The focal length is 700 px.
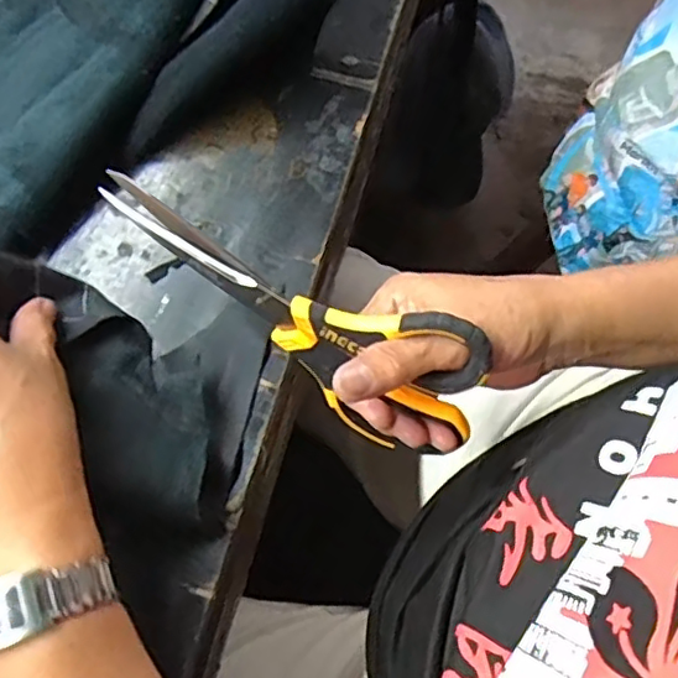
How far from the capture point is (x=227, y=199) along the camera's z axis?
16.13 inches

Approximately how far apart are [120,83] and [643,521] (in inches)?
13.51

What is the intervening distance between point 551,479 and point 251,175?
0.242 meters

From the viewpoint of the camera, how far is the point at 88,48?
41.3 centimetres

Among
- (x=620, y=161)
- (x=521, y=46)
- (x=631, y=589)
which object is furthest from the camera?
(x=521, y=46)

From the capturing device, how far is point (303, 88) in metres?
0.434

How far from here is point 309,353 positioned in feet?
1.107

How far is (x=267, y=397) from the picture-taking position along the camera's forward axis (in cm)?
36.4

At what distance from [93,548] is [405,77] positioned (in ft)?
2.638

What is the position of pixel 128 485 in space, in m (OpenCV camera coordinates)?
(-0.098, 0.068, 0.327)

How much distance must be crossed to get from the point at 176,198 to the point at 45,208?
71 mm

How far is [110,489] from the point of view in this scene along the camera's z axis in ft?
1.078

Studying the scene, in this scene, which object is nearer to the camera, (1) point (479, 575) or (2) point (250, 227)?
(1) point (479, 575)

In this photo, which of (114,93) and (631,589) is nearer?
(631,589)

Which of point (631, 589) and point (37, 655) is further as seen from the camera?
point (37, 655)

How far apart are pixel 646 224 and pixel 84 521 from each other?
1.545 ft

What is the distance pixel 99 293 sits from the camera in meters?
0.383

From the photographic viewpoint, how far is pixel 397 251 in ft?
3.982

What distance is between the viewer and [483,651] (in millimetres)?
281

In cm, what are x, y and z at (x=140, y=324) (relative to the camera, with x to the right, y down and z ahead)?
(-10.5, -0.8, 37.4)

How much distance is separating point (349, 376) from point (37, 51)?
0.292 m

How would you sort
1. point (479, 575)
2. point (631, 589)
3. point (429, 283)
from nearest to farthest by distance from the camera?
point (631, 589)
point (479, 575)
point (429, 283)

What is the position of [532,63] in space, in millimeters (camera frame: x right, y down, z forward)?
(370, -526, 1347)
